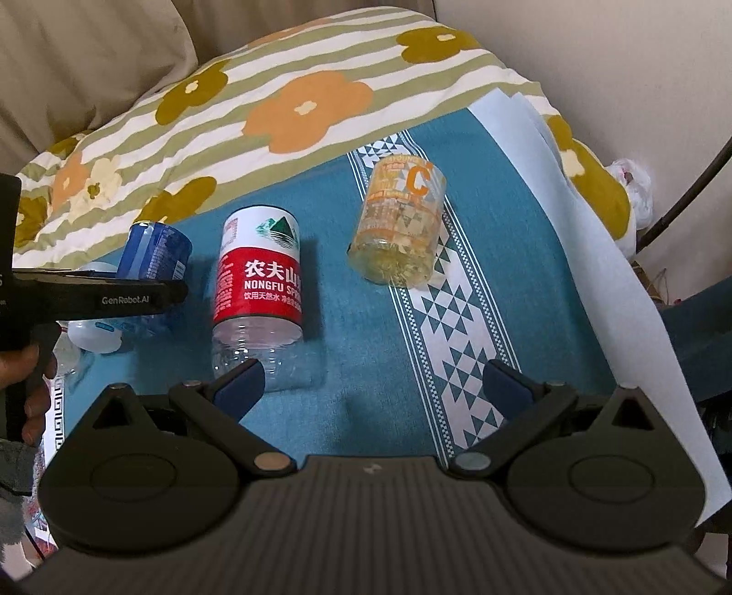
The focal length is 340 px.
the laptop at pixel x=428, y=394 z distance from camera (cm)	Not in frame
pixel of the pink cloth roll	Not in the image
beige wall pixel	x=617, y=68
camera proximity pixel x=230, y=272 vs pixel x=425, y=285	pixel x=230, y=272
